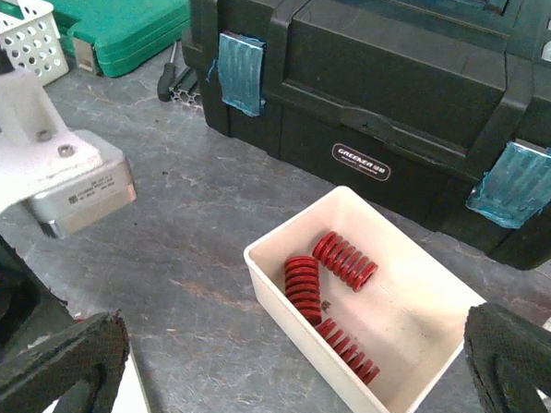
The Euclidean distance from the gripper fingertips to the small spring near <302, 283> is 19.8 centimeters.
The approach-axis offset between the TCP and the white bin near <405, 320> is 15.8 centimeters.
The approach-axis offset between the TCP and the large red spring near <337, 255> is 18.8 centimeters.
